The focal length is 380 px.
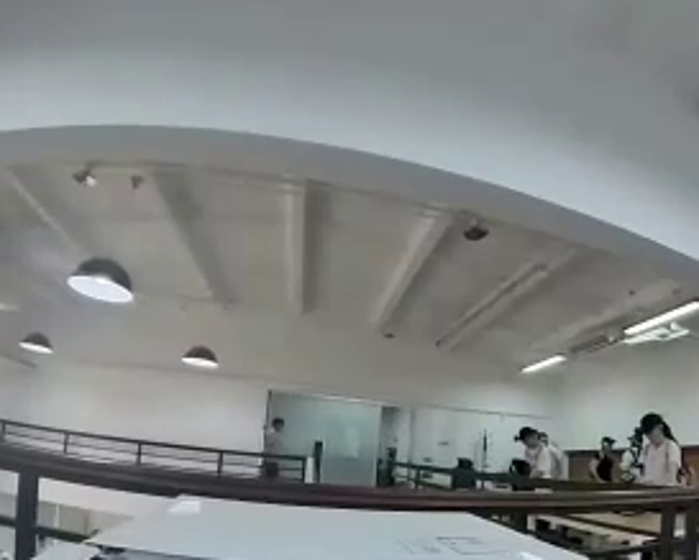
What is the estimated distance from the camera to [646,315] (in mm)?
3694

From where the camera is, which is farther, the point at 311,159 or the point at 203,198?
the point at 203,198

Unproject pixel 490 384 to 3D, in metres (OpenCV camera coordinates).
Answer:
(1.818, 1.310, 4.628)

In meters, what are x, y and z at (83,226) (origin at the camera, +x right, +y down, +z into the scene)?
(-2.988, -0.731, 4.139)

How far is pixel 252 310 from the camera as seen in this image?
17.065 feet

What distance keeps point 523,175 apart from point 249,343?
13.857 feet

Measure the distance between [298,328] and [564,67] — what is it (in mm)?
4158

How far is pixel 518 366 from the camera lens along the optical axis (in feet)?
15.587

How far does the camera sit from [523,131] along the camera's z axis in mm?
1630

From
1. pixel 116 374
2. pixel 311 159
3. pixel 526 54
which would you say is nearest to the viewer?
pixel 311 159

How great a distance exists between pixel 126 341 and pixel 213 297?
1.284 metres

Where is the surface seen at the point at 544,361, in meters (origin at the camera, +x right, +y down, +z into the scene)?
(2.556, 0.993, 4.598)

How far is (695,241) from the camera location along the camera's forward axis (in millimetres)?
1592

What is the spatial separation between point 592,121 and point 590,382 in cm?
408.4

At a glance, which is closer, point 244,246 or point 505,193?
point 505,193

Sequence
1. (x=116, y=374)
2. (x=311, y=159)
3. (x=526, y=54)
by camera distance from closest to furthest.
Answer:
(x=311, y=159), (x=526, y=54), (x=116, y=374)

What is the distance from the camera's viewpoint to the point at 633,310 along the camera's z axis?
12.636ft

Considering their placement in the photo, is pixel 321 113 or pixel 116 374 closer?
pixel 321 113

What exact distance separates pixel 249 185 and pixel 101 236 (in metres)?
2.009

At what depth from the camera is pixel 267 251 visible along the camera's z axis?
4.577m

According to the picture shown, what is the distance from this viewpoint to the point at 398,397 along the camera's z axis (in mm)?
4862

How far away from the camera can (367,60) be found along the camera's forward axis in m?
1.661

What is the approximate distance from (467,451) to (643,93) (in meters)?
4.010
